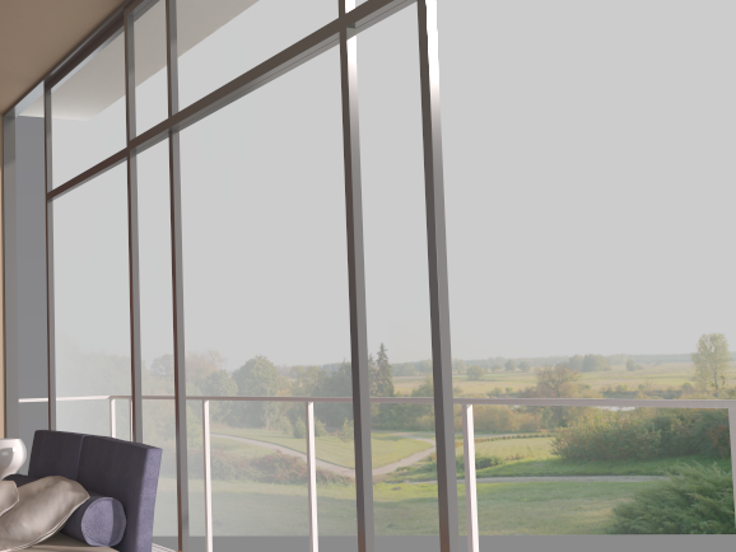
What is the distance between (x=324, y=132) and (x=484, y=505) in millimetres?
8801

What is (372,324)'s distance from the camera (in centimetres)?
2462

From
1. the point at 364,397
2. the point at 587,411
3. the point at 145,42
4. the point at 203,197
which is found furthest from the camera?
the point at 203,197

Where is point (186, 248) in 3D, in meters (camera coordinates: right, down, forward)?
(-4.11, -0.62, 25.36)

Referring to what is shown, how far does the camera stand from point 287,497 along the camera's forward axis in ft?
80.7

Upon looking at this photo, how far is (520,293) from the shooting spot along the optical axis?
24.2 m

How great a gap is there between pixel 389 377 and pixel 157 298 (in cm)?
556

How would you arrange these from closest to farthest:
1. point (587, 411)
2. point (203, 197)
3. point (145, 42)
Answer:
point (145, 42), point (587, 411), point (203, 197)

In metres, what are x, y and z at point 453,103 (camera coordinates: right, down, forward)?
(1.86, -3.75, 24.74)

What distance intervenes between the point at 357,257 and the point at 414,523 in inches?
830

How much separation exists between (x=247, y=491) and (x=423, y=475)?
3.89 meters

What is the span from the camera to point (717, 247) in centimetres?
2372

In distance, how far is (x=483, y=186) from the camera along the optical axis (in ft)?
80.4

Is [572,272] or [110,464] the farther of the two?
[572,272]

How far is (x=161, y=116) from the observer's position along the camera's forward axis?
84.3 ft

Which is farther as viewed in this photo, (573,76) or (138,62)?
(573,76)

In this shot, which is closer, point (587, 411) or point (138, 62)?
point (138, 62)

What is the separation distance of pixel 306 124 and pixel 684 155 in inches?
318

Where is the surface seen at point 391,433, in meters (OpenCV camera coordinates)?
(0.50, 3.39, 24.39)

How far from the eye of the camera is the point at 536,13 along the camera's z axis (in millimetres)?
24630

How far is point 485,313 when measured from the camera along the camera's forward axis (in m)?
24.3

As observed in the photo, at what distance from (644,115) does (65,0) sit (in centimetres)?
1991

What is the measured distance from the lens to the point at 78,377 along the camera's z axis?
25502 mm
